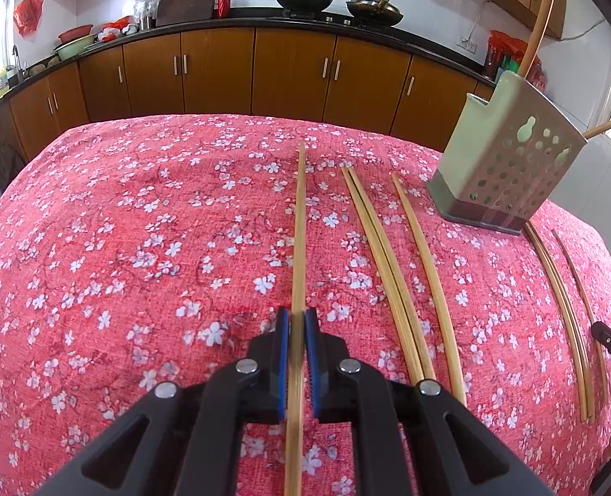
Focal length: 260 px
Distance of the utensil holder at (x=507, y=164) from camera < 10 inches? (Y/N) Y
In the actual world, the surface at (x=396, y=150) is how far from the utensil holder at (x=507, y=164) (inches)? The distance is about 5.4 inches.
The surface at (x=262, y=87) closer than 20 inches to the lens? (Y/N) N
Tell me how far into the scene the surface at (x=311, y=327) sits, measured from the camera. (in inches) Roughly 4.1 inches from the viewpoint.
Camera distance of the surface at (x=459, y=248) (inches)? I'd estimate 7.3 inches.
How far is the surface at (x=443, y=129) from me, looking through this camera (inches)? That's 48.8 inches.
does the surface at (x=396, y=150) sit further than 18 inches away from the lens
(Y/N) N
